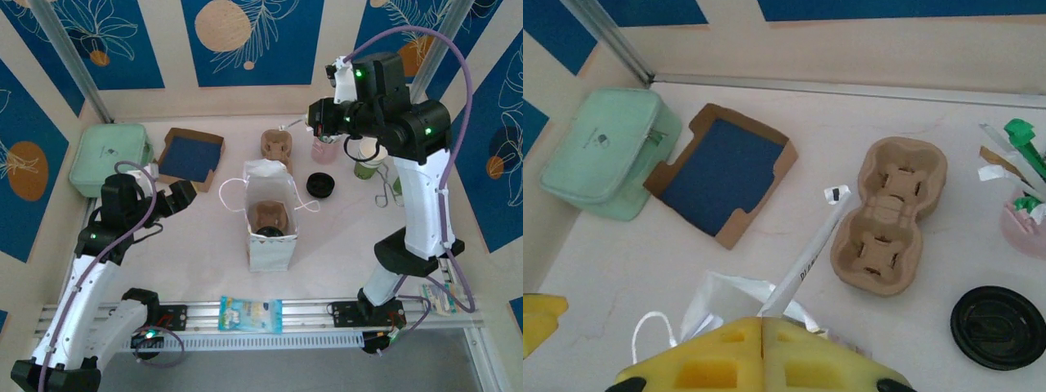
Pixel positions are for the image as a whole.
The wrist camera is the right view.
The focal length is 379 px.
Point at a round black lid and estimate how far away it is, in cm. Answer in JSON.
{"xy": [1000, 327], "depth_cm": 43.0}
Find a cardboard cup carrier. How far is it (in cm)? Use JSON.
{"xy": [890, 215], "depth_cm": 48.6}
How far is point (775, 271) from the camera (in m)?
0.59
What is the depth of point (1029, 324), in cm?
41.9
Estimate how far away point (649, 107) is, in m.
0.73
